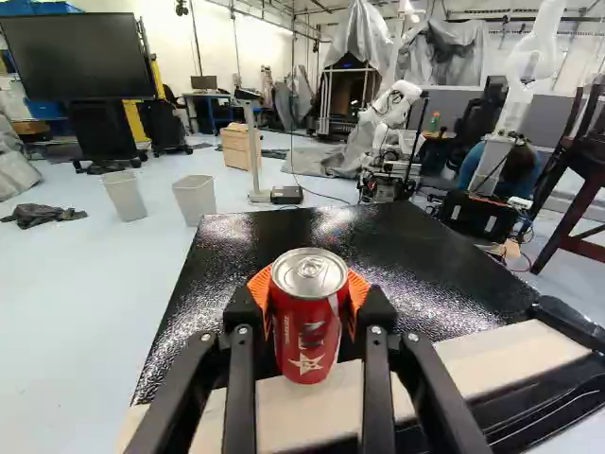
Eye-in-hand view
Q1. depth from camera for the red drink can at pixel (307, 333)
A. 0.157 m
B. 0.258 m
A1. A

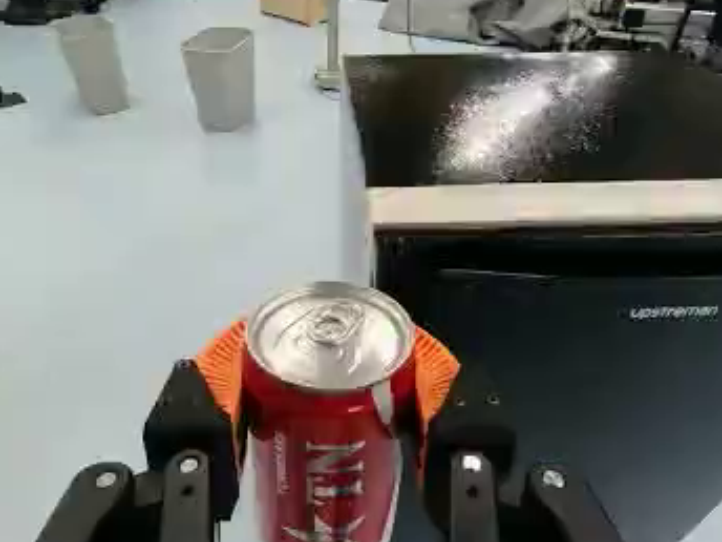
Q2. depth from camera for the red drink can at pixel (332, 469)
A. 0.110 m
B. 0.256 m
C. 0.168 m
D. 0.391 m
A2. C

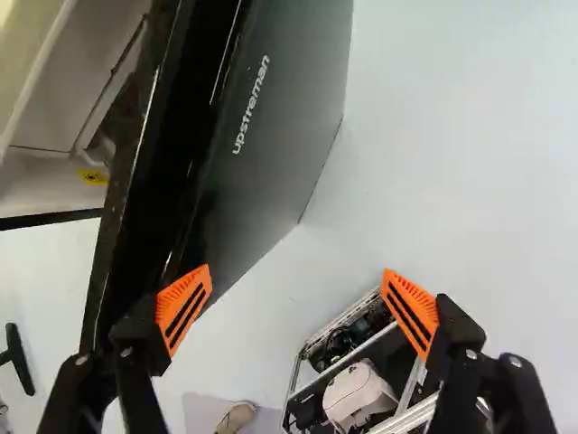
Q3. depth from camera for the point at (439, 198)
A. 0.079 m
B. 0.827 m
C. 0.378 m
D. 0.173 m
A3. B

